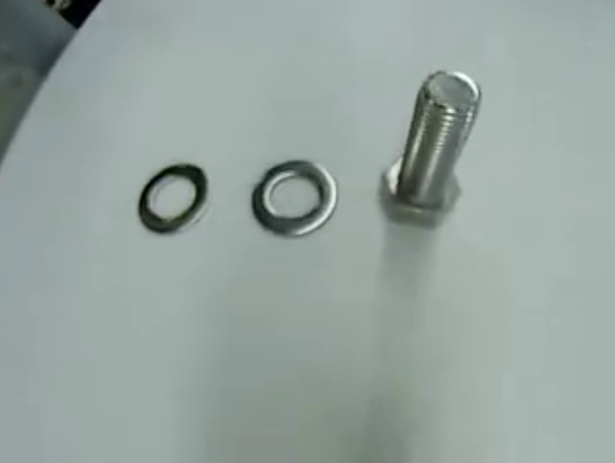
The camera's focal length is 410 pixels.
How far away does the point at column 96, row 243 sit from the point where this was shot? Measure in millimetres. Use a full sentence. The distance between the lens and the point at column 96, row 243 is 177 mm.
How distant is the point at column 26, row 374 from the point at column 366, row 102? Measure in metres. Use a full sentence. A string stretched from the point at column 366, row 102 to the point at column 26, row 374 would measure 0.207 m.
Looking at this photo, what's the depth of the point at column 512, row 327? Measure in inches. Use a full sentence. From the lens, the point at column 512, row 327 is about 5.7 in away.
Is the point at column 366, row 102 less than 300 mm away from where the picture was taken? yes
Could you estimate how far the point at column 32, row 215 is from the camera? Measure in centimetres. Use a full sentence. The point at column 32, row 215 has a depth from the camera of 19.1 cm.
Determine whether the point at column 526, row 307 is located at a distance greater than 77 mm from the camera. yes
